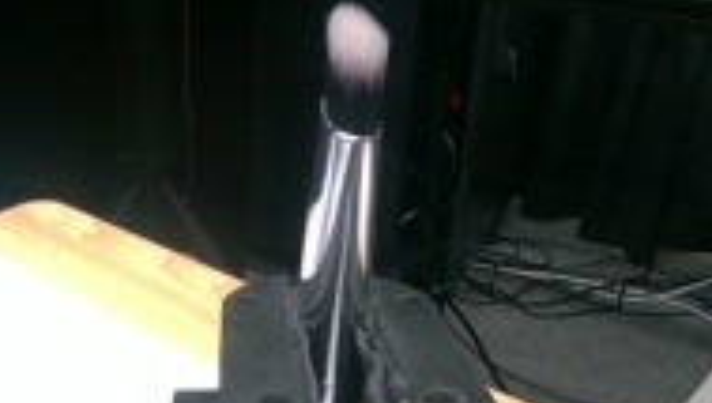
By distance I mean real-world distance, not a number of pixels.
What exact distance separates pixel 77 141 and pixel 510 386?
0.92 metres

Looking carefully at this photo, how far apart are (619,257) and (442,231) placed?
580 mm

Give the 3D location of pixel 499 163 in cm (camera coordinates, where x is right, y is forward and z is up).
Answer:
(30.0, 183.2, 7.5)

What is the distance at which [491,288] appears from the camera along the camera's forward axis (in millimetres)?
1876

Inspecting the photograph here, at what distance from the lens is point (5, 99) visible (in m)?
1.30

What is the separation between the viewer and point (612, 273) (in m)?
1.98

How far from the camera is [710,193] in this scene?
1922 mm

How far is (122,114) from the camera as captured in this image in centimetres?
148.9

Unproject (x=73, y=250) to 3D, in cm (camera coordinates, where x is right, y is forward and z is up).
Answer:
(-19.1, 53.5, -3.3)

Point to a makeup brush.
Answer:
[344, 197]

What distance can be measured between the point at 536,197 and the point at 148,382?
1841 mm

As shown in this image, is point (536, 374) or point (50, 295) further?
point (536, 374)

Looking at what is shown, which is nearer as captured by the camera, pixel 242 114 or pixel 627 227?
pixel 242 114

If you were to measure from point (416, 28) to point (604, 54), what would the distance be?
2.098 ft

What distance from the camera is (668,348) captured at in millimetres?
1716

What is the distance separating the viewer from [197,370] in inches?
15.53

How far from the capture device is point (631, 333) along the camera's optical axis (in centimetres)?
175.4

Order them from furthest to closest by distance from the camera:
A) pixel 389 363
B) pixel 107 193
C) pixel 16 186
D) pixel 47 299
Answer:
pixel 107 193 → pixel 16 186 → pixel 47 299 → pixel 389 363
